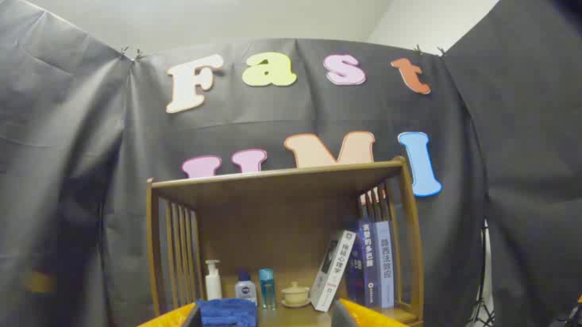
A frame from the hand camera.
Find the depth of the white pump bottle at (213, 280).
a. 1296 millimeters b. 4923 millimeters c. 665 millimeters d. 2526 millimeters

c

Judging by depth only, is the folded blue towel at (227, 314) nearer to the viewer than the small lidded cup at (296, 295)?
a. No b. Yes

b

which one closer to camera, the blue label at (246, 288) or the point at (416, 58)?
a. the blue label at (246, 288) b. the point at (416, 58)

a

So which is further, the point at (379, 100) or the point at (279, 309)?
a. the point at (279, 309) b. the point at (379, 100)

b

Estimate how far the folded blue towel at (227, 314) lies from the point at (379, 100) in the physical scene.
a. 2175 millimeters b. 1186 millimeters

b

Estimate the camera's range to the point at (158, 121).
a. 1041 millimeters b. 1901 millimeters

a

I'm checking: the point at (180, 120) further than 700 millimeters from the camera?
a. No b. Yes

b

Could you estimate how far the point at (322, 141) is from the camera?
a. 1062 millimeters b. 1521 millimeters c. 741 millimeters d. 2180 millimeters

a

